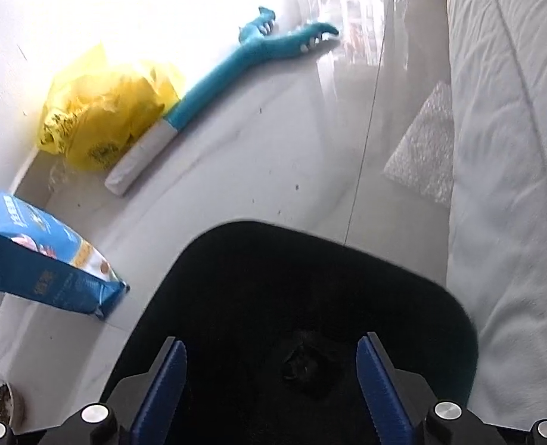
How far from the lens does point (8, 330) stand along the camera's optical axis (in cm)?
61.5

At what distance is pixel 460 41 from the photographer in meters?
0.331

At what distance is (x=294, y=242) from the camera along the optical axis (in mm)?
250

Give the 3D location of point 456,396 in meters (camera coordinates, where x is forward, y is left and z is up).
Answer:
(0.177, -0.108, -0.100)

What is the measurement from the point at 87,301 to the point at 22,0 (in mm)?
692

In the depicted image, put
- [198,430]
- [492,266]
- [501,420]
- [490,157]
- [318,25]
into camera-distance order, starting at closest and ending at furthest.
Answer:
[501,420], [492,266], [490,157], [198,430], [318,25]

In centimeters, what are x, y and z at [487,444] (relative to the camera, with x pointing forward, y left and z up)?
(5.9, -4.7, -4.8)

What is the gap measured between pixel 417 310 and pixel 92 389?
1.790 ft

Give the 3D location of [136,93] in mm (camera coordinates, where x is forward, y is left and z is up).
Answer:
(681, 279, 267)

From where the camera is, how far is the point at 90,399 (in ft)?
1.657

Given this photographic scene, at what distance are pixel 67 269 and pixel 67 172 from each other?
15.10 inches

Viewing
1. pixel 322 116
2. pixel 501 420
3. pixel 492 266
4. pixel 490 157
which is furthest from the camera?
pixel 322 116

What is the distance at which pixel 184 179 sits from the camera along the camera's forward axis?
0.686 metres

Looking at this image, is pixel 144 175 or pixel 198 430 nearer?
pixel 198 430

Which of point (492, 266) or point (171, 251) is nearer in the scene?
point (492, 266)

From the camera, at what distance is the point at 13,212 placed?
0.459 meters

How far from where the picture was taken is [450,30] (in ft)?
1.376

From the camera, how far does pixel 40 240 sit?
44.8 centimetres

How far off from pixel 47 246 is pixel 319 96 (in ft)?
1.876

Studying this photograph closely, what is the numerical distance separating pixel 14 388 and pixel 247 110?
75.4 cm

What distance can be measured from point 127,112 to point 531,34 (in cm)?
69.9

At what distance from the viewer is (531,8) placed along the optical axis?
0.168 m

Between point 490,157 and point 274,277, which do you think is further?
point 274,277
